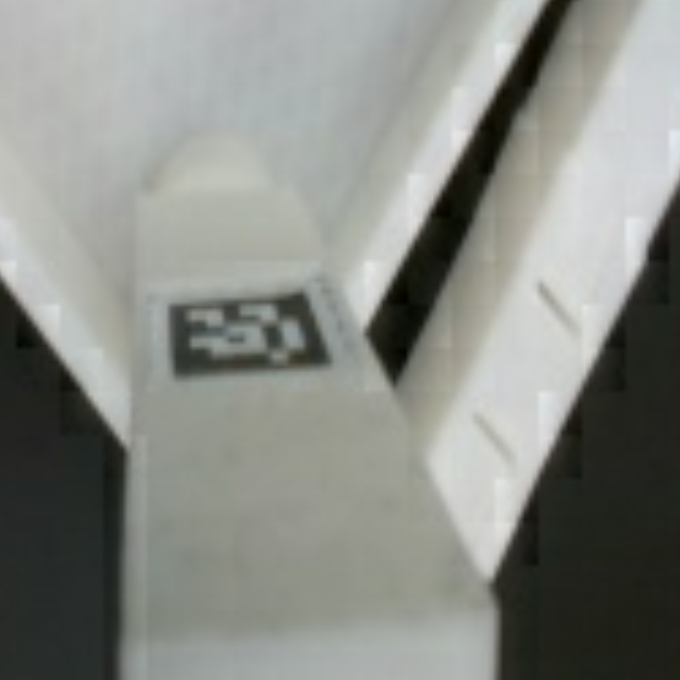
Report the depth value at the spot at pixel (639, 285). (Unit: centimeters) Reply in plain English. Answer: Seen from the camera, the spot at pixel (639, 285) lies at a depth of 21.7 centimeters.
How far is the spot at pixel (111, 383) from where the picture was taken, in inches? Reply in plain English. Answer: From the viewpoint of this photo, the spot at pixel (111, 383) is 7.3 inches away.
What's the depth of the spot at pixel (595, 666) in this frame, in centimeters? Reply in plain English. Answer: The camera sees the spot at pixel (595, 666) at a depth of 23.4 centimeters.
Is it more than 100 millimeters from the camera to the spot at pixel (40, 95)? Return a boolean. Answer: True
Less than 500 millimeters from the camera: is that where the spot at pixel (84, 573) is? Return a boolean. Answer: True
